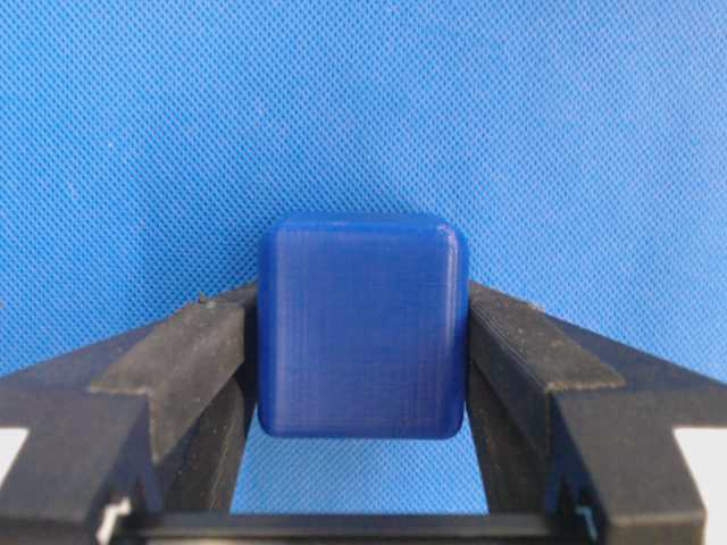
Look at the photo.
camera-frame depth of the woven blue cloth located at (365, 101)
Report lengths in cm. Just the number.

16.5

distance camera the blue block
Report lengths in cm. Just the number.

12.8

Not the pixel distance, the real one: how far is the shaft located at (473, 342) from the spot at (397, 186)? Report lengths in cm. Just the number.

Not in view

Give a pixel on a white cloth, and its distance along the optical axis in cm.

No white cloth visible

